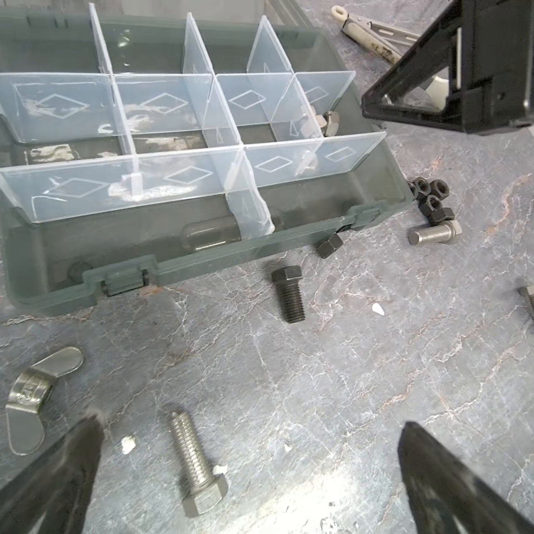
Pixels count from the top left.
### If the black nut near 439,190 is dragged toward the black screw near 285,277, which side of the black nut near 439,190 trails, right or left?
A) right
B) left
A) right

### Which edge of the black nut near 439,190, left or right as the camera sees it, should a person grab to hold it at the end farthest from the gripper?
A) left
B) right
B) right

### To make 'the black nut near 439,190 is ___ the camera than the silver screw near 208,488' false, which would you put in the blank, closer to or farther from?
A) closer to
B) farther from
A) closer to

